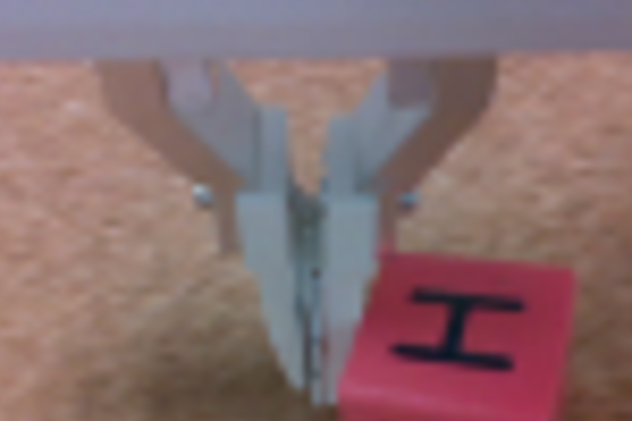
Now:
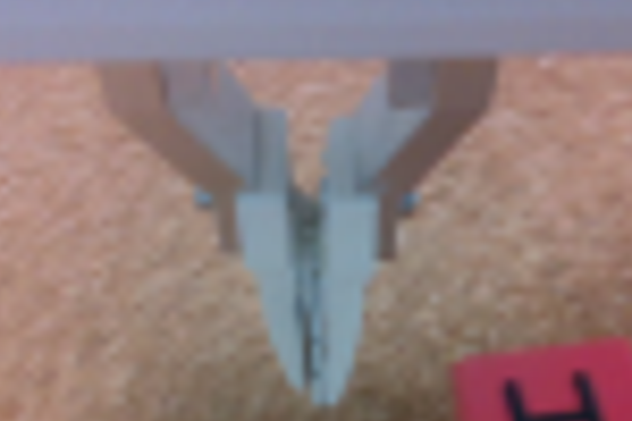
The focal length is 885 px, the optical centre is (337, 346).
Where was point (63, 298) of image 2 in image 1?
[48, 349]
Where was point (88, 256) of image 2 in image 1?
[64, 300]
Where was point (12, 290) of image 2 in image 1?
out of view
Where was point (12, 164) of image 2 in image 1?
out of view
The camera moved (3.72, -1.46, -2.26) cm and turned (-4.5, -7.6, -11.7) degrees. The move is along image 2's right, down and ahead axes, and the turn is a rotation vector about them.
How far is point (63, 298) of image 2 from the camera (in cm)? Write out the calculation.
Match in image 1: (48, 349)
Lens distortion: small
Without the rotation = (48, 349) rotated by (4.5, 7.6, 11.7) degrees = (184, 235)
Disparity in x = 184 - 63 = 121 px
Pixels from centre = 184 - 337 = -153 px
Depth = (focal length × move right - pixels from centre × move ahead) / disparity = (885 × 3.72 - (-153) × (-2.26)) / 121 = (3292.2 - 345.78) / 121 = 2946.42 / 121 = 24.4 cm
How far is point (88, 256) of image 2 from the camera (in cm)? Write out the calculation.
Match in image 1: (64, 300)
Lens distortion: small
Without the rotation = (64, 300) rotated by (4.5, 7.6, 11.7) degrees = (207, 191)
Disparity in x = 207 - 88 = 119 px
Pixels from centre = 207 - 337 = -130 px
Depth = (focal length × move right - pixels from centre × move ahead) / disparity = (885 × 3.72 - (-130) × (-2.26)) / 119 = (3292.2 - 293.8) / 119 = 2998.4 / 119 = 25.2 cm
